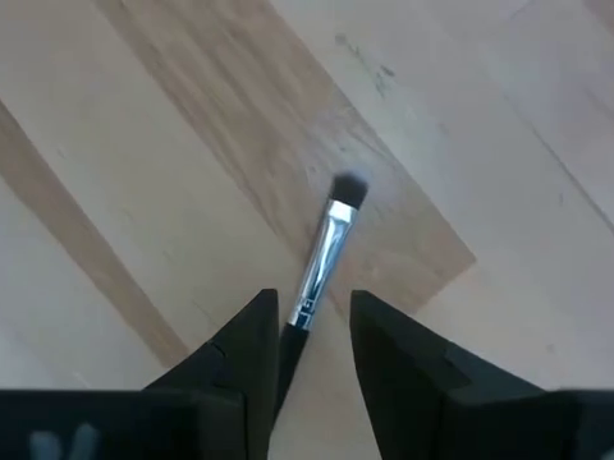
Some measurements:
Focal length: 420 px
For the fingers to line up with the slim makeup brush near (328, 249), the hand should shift 0.006 m right.
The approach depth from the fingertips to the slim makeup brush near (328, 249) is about 0.023 m.
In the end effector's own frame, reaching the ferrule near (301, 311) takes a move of 0.002 m left, 0.012 m down and 0.016 m forward.
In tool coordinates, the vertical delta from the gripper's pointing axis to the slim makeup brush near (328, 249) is 0.005 m up.
